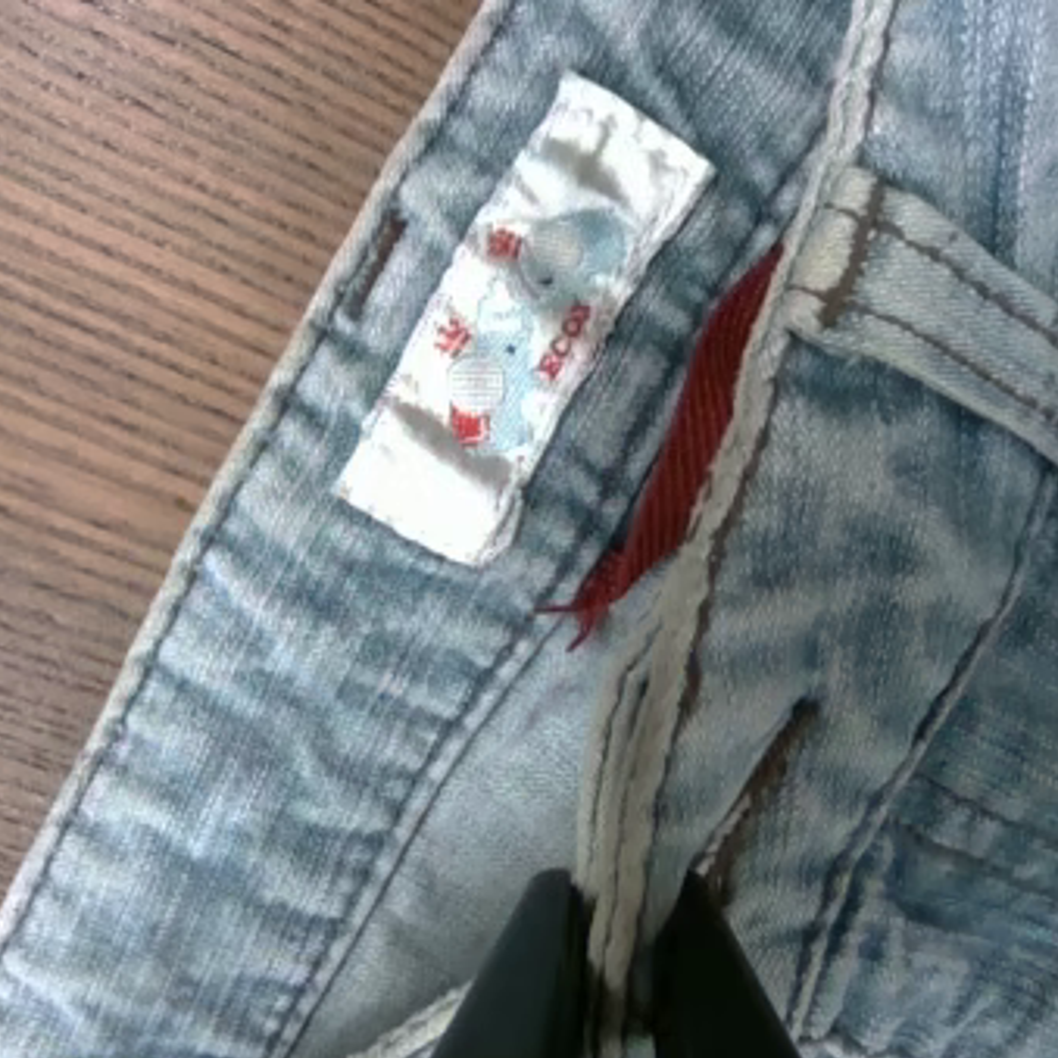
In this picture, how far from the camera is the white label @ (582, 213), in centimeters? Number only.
10.4
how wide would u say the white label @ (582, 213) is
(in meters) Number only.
0.018
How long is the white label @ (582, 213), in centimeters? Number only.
5.0
